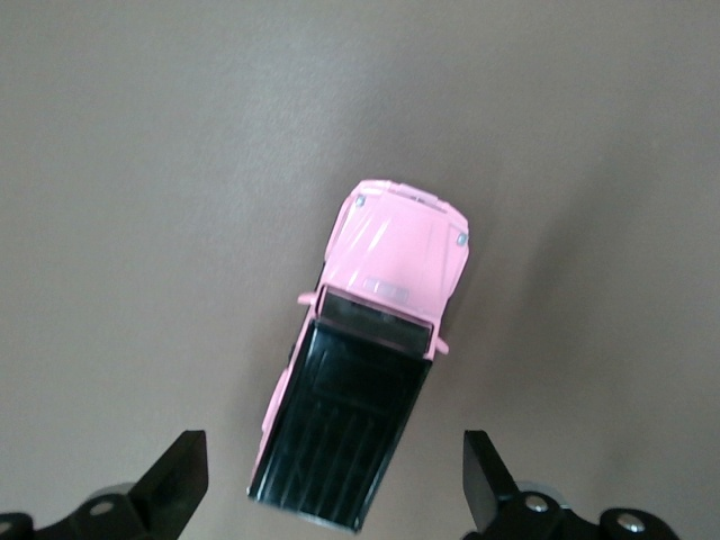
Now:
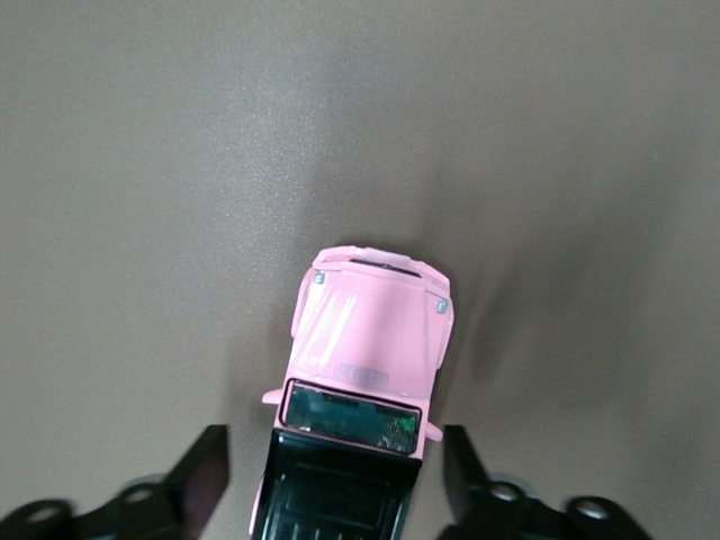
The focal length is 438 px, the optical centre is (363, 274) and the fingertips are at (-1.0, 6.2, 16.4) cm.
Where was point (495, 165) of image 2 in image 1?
[517, 132]
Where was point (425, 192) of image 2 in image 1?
[455, 147]
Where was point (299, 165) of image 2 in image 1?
[347, 108]
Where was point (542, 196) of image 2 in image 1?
[553, 164]
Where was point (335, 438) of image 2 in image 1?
[360, 334]
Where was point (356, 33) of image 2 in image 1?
out of view
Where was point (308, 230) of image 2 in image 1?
[346, 168]
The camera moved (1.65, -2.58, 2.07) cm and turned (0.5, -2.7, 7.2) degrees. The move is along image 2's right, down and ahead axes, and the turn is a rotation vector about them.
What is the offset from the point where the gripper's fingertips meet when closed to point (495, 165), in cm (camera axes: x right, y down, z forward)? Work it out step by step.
In image 1: (517, 132)
Lens distortion: small
With the camera's turn undone = (517, 132) rotated by (-0.5, 2.7, -7.2) degrees = (521, 114)
Parallax in y = 114 - 165 = -51 px
Pixels from centre = 114 - 274 = -160 px
Depth = (focal length * move down - pixels from centre * move ahead) / parallax = (438 * (-2.58) - (-160) * 2.07) / (-51) = (-1130.04 - (-331.2)) / (-51) = -798.84 / (-51) = 15.7 cm
Right of the camera = (x - centre x) * depth / focal length = (495 - 363) * 15.7 / 438 = 4.7 cm
Down from the camera = (y - centre y) * depth / focal length = (165 - 274) * 15.7 / 438 = -3.9 cm
Offset = (right, down, depth) - fingertips = (4.7, -3.9, 15.7) - (-1.0, 6.2, 16.4) = (5.7, -10.1, -0.7) cm
Between the fingers? no
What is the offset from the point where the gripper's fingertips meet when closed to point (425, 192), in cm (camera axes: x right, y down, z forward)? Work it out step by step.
In image 1: (455, 147)
Lens distortion: small
With the camera's turn undone = (455, 147) rotated by (-0.5, 2.7, -7.2) degrees = (460, 138)
Parallax in y = 138 - 192 = -54 px
Pixels from centre = 138 - 274 = -136 px
Depth = (focal length * move down - pixels from centre * move ahead) / parallax = (438 * (-2.58) - (-136) * 2.07) / (-54) = (-1130.04 - (-281.52)) / (-54) = -848.52 / (-54) = 15.7 cm
Right of the camera = (x - centre x) * depth / focal length = (425 - 363) * 15.7 / 438 = 2.2 cm
Down from the camera = (y - centre y) * depth / focal length = (192 - 274) * 15.7 / 438 = -2.9 cm
Offset = (right, down, depth) - fingertips = (2.2, -2.9, 15.7) - (-1.0, 6.2, 16.4) = (3.2, -9.1, -0.7) cm
Between the fingers? no
